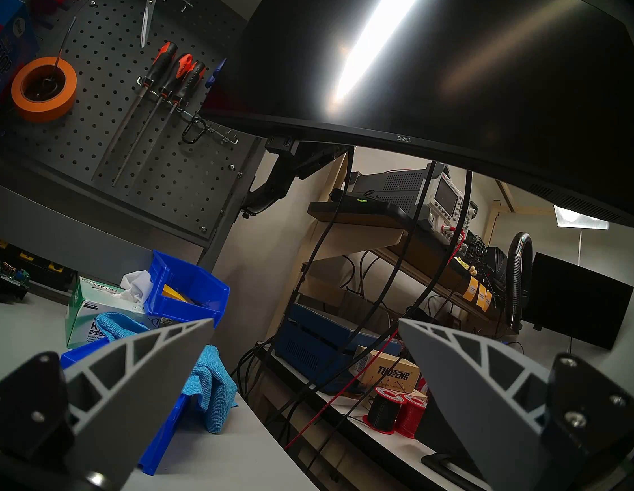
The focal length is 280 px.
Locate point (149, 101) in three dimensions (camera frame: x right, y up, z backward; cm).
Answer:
(-32.1, 27.9, -47.6)

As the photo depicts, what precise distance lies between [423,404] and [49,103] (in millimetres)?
850

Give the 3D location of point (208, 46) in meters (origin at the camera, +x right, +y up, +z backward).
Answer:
(-0.233, 0.433, -0.537)

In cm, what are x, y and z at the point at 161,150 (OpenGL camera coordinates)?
(-30.4, 18.8, -50.7)

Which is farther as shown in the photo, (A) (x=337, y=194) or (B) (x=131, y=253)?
(A) (x=337, y=194)

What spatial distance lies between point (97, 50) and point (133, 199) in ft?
0.983

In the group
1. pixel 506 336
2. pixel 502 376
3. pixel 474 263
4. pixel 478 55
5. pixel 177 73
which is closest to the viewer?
pixel 502 376

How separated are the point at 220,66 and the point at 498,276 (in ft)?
3.865

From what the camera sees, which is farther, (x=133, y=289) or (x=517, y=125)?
(x=133, y=289)

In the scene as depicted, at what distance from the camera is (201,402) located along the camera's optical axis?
9.42 inches

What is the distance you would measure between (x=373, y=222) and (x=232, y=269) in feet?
1.331

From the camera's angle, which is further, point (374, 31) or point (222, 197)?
point (222, 197)

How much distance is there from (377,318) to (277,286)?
34.3 centimetres

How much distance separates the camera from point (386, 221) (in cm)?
61.9

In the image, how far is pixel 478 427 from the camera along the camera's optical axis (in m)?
0.063

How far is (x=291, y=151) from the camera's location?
1.159 ft

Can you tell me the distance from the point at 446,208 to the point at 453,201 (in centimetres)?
4.2

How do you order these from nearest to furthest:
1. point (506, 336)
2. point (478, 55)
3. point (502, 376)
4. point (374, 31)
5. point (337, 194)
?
point (502, 376) < point (478, 55) < point (374, 31) < point (337, 194) < point (506, 336)

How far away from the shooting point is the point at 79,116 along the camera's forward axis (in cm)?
41.2

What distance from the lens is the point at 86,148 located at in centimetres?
42.7

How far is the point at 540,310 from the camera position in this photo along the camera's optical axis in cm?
134.8

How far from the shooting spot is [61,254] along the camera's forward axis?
400 millimetres

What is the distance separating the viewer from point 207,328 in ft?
0.326
